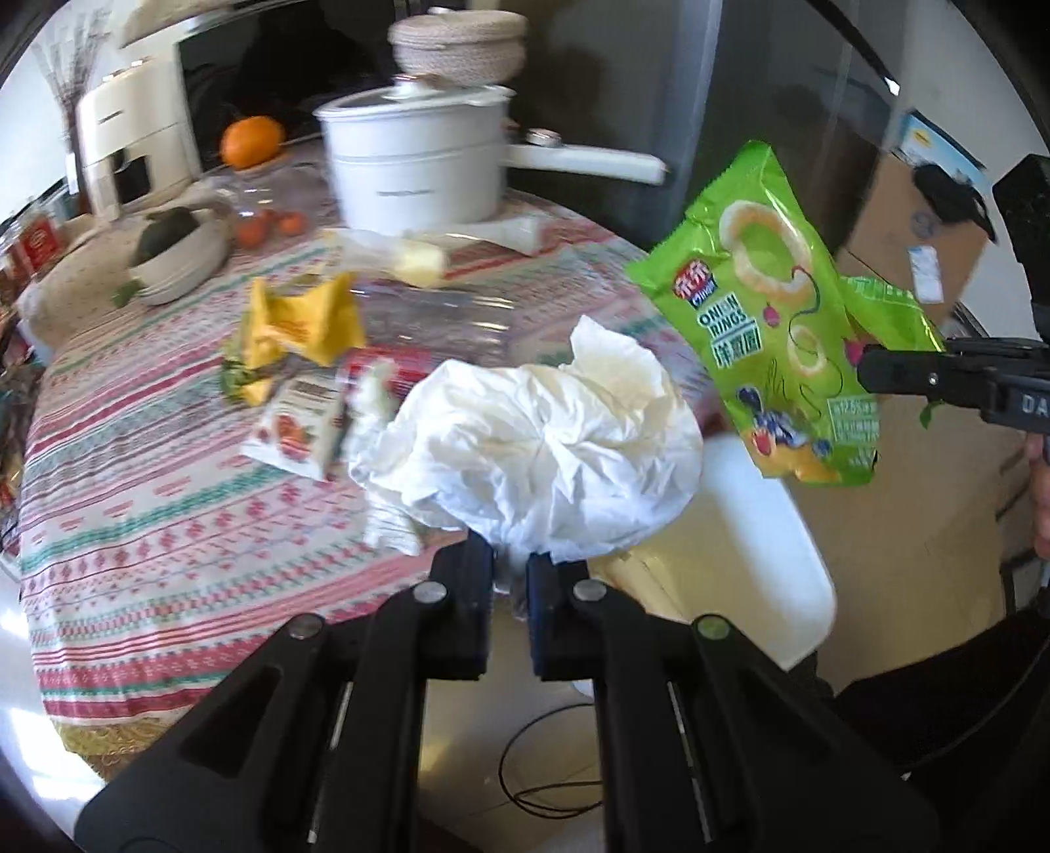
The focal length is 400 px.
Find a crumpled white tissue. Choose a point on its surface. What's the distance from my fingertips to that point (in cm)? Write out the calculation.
Where the fingertips would meet: at (507, 519), depth ~ 13.1 cm
Crumpled white tissue: at (545, 453), depth ~ 8.9 cm
Forward = object depth - fingertip depth = 8.9 - 13.1 = -4.2 cm
Right of the fingertips ~ 0.9 cm
Down from the fingertips ~ -2.6 cm
Straight-line distance = sqrt(forward**2 + right**2 + down**2) = sqrt((-4.2)**2 + 0.9**2 + (-2.6)**2) = 5.0 cm
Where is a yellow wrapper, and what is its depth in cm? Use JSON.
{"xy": [306, 322], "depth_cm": 24.8}
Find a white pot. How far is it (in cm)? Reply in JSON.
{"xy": [417, 165], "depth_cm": 35.2}
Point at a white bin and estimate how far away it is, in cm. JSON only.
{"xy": [742, 558], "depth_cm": 29.1}
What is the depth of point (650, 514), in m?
0.087
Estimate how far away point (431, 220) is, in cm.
40.9
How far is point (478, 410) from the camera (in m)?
0.091
